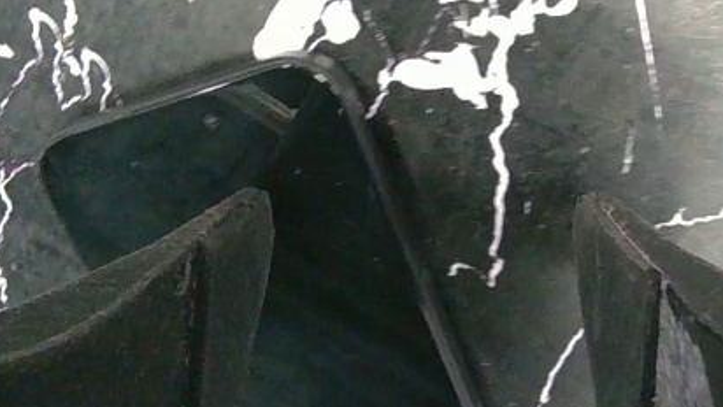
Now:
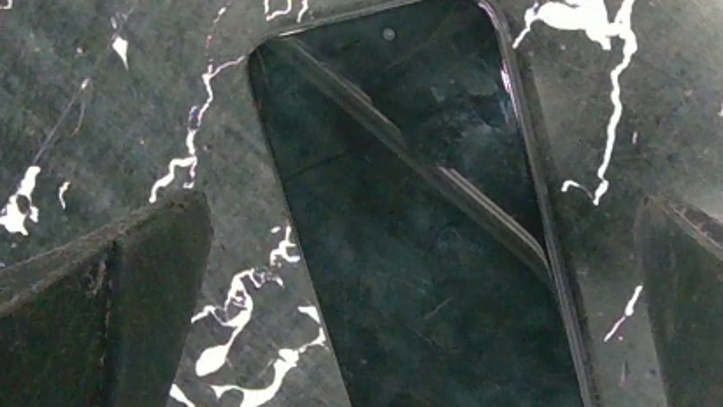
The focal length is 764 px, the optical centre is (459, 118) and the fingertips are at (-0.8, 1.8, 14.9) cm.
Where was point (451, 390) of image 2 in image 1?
out of view
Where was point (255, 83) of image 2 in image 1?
[54, 192]
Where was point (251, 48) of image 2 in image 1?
[48, 145]
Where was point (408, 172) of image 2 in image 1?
[261, 280]
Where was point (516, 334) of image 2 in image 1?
out of view
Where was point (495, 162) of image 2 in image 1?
[364, 256]
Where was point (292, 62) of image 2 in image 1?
[97, 163]
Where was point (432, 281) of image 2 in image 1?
[309, 399]
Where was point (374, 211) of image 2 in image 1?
[229, 323]
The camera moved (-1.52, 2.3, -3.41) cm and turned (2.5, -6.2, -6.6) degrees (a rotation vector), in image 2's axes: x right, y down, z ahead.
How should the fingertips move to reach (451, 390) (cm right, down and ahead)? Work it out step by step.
In image 1: out of view, so can't triangulate
Depth ≈ 21.1 cm
Right of the camera = (x - centre x) * depth / focal length = (451 - 459) * 21.1 / 764 = -0.2 cm
Down from the camera = (y - centre y) * depth / focal length = (390 - 118) * 21.1 / 764 = 7.5 cm
From the fingertips = (right, down, depth) - fingertips = (-0.2, 7.5, 21.1) - (-0.8, 1.8, 14.9) = (0.6, 5.7, 6.2) cm
Between the fingers? no
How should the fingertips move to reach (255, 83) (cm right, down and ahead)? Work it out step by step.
In image 1: (54, 192)
Lens distortion: small
With the camera's turn undone = (54, 192) rotated by (-2.5, 6.2, 6.6) degrees = (146, 181)
Parallax in x = 146 - 255 = -109 px
Pixels from centre = 146 - 459 = -313 px
Depth = (focal length * move right - pixels from centre * move ahead) / parallax = (764 * (-1.52) - (-313) * (-3.41)) / (-109) = (-1161.28 - 1067.33) / (-109) = -2228.61 / (-109) = 20.4 cm
Right of the camera = (x - centre x) * depth / focal length = (255 - 459) * 20.4 / 764 = -5.4 cm
Down from the camera = (y - centre y) * depth / focal length = (83 - 118) * 20.4 / 764 = -0.9 cm
From the fingertips = (right, down, depth) - fingertips = (-5.4, -0.9, 20.4) - (-0.8, 1.8, 14.9) = (-4.6, -2.7, 5.5) cm
Between the fingers? no
